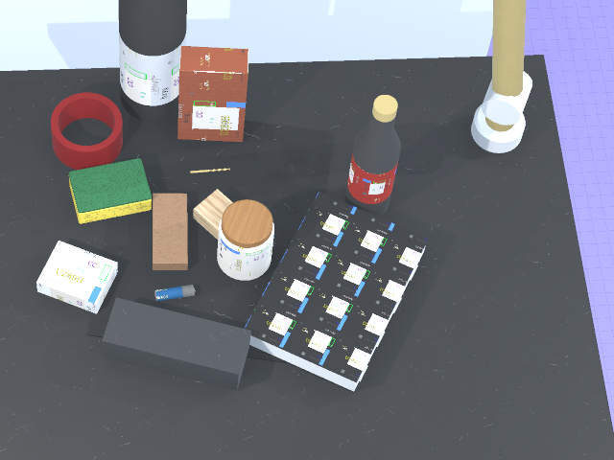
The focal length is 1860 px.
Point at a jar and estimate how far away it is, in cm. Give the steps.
Position in the image: (246, 240)
Opposite edges: (218, 238), (272, 241)
Apparent span = sqrt((272 - 218)^2 + (241 - 238)^2) = 54 px
True span: about 7.0 cm
Depth = focal length * true span / apparent span = 1860 * 7.0 / 54 = 241.1 cm
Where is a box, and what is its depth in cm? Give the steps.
Position in the image: (170, 232)
Opposite edges: (153, 231), (186, 231)
Apparent span = 186 - 153 = 33 px
True span: about 4.4 cm
Depth = focal length * true span / apparent span = 1860 * 4.4 / 33 = 248.0 cm
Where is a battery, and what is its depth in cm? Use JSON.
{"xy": [175, 292], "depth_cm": 240.2}
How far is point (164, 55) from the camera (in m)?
2.417
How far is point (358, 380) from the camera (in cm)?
236.1
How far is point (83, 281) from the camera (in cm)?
238.4
